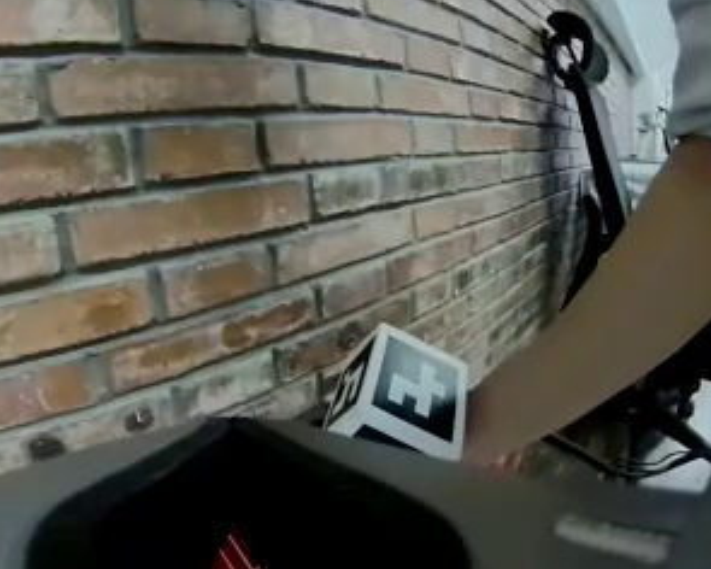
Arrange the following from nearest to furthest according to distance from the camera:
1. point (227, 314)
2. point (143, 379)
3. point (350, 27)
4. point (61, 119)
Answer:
point (61, 119), point (143, 379), point (227, 314), point (350, 27)

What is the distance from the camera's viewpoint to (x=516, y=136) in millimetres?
756

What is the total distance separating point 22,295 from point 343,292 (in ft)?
1.109

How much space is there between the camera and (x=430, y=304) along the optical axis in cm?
60.0

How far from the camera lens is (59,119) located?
0.182 metres

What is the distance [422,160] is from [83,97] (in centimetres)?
43.4

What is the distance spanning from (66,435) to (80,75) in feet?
0.999

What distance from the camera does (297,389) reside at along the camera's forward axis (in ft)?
1.401

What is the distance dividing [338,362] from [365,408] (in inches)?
11.00

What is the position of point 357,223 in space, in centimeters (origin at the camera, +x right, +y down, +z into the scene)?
(0.4, -7.2, 43.7)

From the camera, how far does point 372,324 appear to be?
1.642 feet

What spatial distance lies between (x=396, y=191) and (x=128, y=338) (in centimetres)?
36.5

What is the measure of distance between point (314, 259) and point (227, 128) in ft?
0.552

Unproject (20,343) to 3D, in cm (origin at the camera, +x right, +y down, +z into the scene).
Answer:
(-24.4, 5.3, 19.4)

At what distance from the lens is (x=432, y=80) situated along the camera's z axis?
50.3cm

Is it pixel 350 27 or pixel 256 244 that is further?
pixel 350 27

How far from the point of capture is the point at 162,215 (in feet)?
0.857

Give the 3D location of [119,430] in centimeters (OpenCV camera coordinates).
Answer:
(-20.3, 14.2, 27.3)

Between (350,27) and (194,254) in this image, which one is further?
(350,27)

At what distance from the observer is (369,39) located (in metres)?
0.397

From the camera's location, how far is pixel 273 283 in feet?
1.192

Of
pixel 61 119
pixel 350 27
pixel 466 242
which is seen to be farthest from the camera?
pixel 466 242

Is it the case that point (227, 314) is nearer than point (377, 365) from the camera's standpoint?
No
